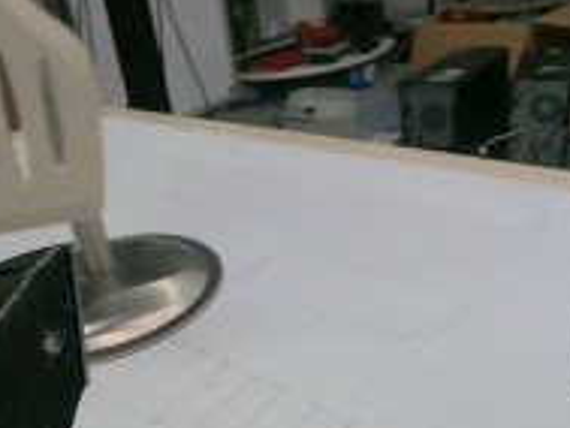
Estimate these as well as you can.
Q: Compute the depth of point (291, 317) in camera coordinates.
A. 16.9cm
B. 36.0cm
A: B
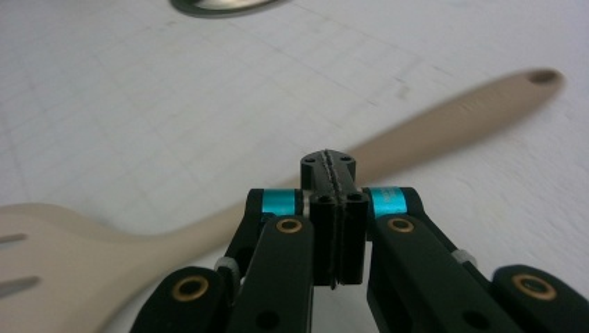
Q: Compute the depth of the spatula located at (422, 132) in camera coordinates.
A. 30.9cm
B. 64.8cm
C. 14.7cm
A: C
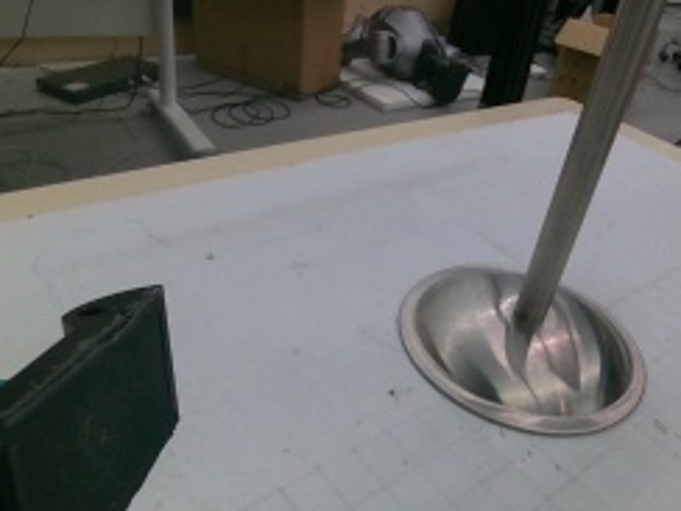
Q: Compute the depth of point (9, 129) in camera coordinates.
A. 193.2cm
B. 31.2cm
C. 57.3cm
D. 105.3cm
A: A
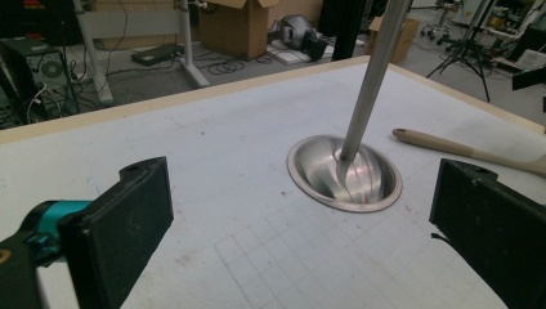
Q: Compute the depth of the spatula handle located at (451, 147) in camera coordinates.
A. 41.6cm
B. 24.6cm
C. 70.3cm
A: A
